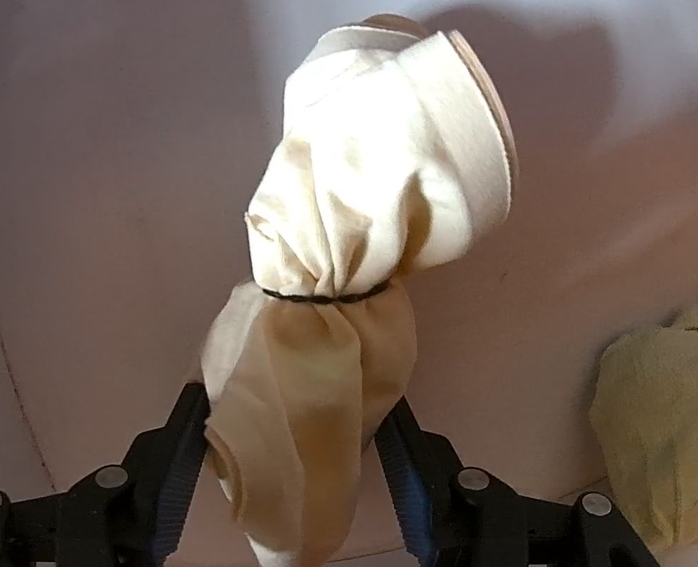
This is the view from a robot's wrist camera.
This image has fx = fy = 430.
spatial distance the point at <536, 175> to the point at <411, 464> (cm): 10.3
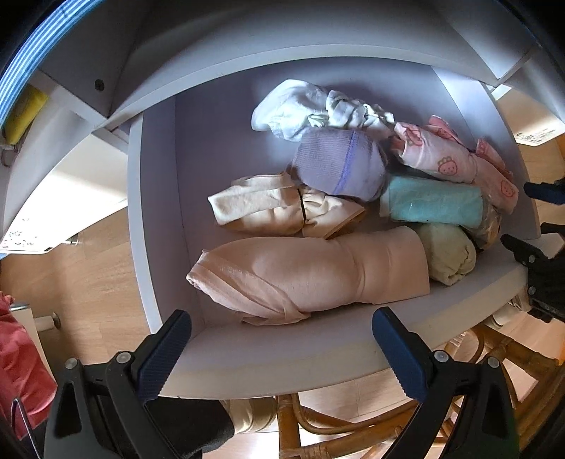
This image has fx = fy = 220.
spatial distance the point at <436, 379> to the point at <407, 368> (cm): 1.6
